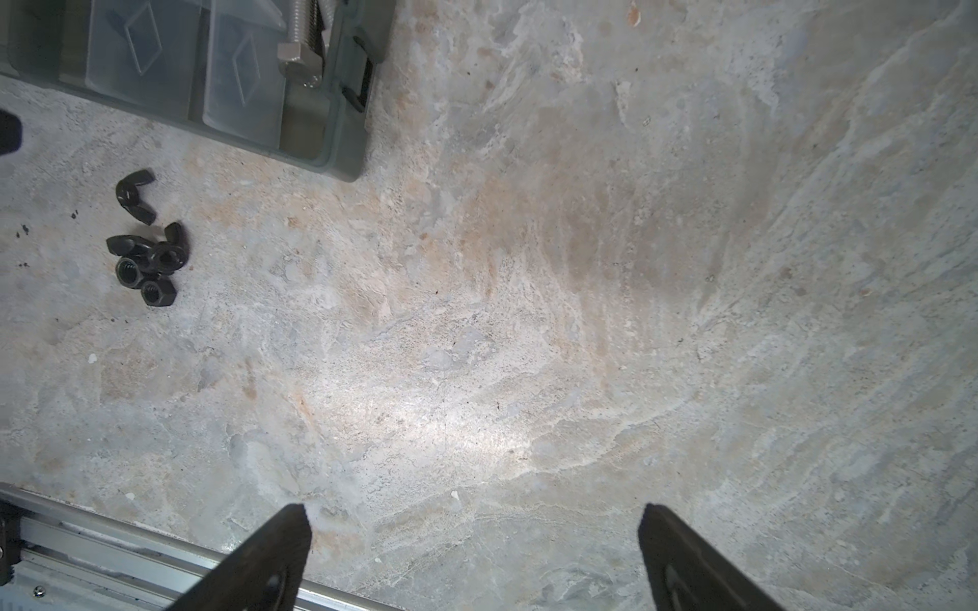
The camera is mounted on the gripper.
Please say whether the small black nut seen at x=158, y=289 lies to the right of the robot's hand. No.
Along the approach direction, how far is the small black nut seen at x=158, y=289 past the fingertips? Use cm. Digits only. 17.4
